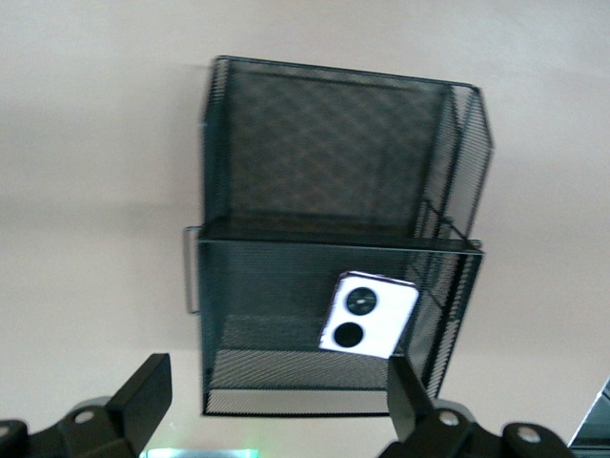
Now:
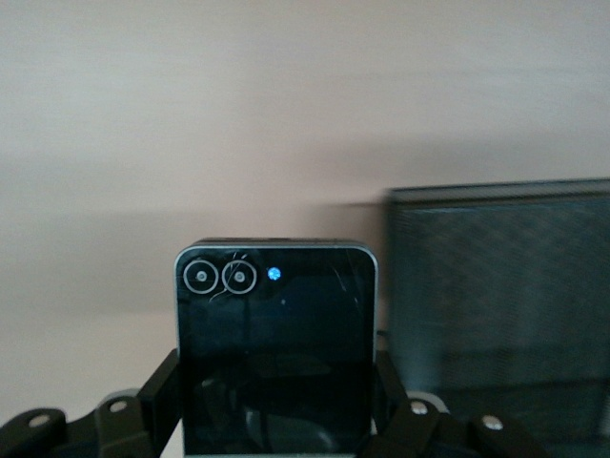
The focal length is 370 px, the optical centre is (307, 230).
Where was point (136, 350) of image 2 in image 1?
[18, 173]
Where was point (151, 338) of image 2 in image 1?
[31, 163]
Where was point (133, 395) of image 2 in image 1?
on the gripper
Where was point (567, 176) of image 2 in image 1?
[378, 70]
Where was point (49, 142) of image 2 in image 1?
out of view
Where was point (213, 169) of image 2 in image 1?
[85, 15]
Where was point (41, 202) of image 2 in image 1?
out of view
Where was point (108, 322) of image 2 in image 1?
out of view
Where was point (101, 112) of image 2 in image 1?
out of view
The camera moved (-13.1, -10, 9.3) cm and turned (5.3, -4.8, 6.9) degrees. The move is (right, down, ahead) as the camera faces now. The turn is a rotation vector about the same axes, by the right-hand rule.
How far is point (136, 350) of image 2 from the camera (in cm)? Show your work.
Same point in image 1: (18, 173)
Lens distortion: small
Without the rotation = (18, 173) rotated by (-5.3, 4.8, -6.9) degrees = (64, 241)
Shift in y = 241 - 350 = -109 px
Pixels from centre = 241 - 230 = 11 px
Depth = (focal length × move down - pixels from centre × move ahead) / shift = (370 × (-10) - 11 × 9.3) / (-109) = (-3700 - 102.3) / (-109) = -3802.3 / (-109) = 34.9 cm
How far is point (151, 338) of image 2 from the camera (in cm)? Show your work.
Same point in image 1: (31, 163)
Lens distortion: small
Without the rotation = (31, 163) rotated by (-5.3, 4.8, -6.9) degrees = (75, 230)
Shift in y = 230 - 338 = -108 px
Pixels from centre = 230 - 230 = 0 px
Depth = (focal length × move down - pixels from centre × move ahead) / shift = (370 × (-10) - 0 × 9.3) / (-108) = (-3700 - 0) / (-108) = -3700 / (-108) = 34.3 cm
